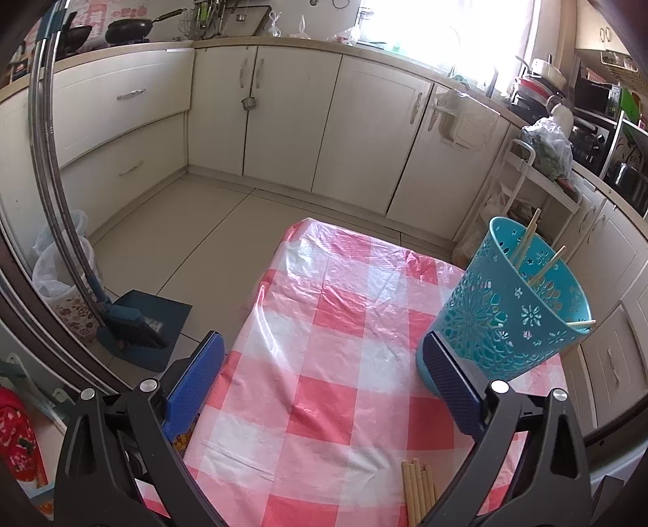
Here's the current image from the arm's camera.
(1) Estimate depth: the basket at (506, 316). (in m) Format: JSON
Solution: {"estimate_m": 0.130}
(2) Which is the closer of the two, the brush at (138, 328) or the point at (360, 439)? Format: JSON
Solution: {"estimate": "point at (360, 439)"}
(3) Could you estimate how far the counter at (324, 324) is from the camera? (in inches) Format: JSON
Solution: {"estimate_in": 9.9}
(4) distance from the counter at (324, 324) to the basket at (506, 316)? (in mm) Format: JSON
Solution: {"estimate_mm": 174}
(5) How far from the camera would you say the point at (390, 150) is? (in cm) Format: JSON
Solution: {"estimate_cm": 94.1}
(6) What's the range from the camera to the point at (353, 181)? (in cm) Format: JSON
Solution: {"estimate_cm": 107.9}
